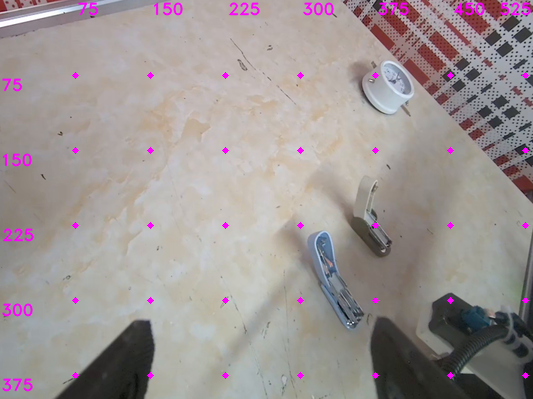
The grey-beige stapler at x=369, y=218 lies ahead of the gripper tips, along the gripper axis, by 0.263 m.
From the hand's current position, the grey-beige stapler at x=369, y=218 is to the right.
